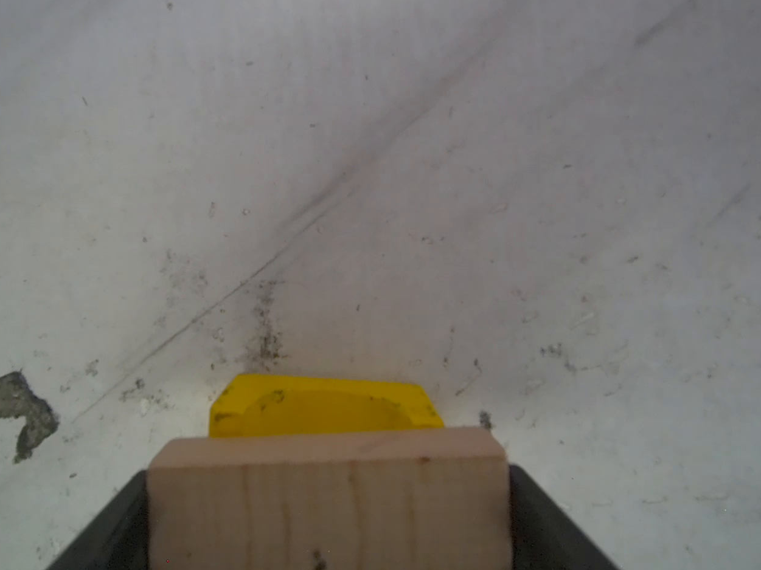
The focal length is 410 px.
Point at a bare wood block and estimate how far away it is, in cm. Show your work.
Position in the image: (378, 505)
Edges: (149, 515), (509, 501)
Apparent size = sqrt((509 - 149)**2 + (515 - 501)**2) = 360 px
Actual size ~ 7.0 cm
Depth = focal length * actual size / apparent size = 410 * 7.0 / 360 = 8.0 cm
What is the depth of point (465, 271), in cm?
12.7
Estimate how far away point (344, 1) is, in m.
0.130
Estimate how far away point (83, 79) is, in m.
0.136
